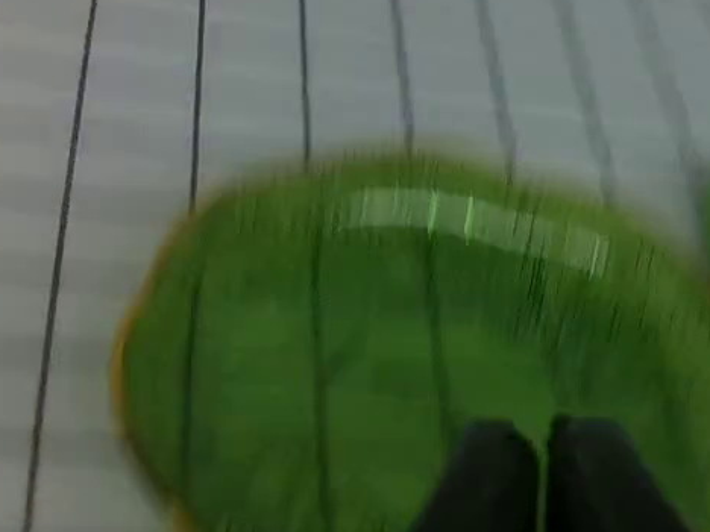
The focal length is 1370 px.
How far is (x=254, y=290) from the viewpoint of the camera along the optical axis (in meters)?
0.526

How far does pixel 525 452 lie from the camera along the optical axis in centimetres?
10.8

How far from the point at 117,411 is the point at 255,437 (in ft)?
0.212

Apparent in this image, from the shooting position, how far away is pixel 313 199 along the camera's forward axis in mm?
534

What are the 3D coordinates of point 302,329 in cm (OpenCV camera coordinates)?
(-1.9, 2.4, 52.5)

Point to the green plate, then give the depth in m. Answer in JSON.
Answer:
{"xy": [329, 343], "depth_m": 0.524}

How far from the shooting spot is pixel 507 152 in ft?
2.057

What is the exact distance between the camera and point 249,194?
0.518 meters

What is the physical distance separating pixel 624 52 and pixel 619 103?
4.6 cm

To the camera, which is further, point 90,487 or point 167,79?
point 167,79

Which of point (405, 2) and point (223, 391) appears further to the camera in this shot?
point (405, 2)

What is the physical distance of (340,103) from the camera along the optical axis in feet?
2.034

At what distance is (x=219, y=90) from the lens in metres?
0.605

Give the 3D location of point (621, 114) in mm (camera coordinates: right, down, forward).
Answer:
(131, -75, 666)

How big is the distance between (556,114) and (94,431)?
0.925 ft

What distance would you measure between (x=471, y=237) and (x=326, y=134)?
91 mm

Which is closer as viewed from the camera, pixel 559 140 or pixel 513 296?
pixel 513 296

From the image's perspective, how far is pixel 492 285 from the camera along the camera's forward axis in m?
0.555
